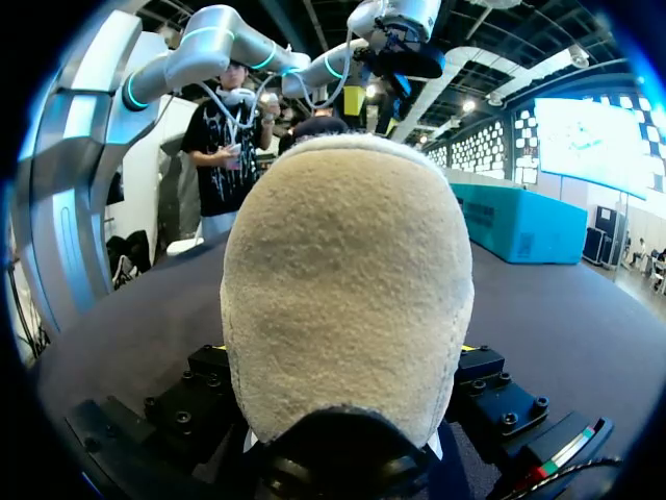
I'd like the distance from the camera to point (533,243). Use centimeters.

31.4 cm

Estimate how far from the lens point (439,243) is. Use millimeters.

49 mm

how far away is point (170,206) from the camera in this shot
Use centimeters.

203.7 cm

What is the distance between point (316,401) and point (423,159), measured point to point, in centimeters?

6.7 cm

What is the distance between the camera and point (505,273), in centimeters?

28.9 cm

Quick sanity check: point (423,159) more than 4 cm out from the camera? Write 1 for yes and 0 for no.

1

